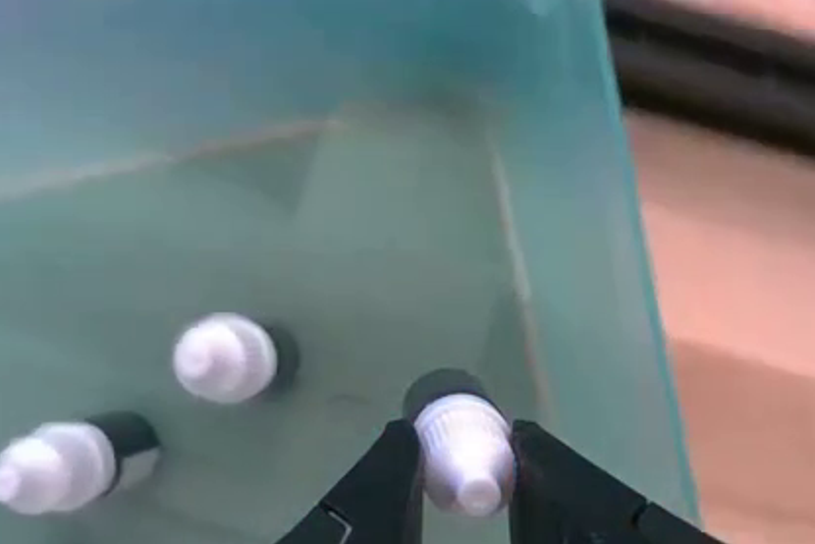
Q: Which way should a virtual pan shift the view, right or left, so that the bottle seen at 85,458 drifts toward the centre?
A: Left.
Q: Suppose the image were accidentally flipped horizontally. Would the white cap seen at 224,350 then show up to the right or left of the bottle seen at 85,458?
A: Left.
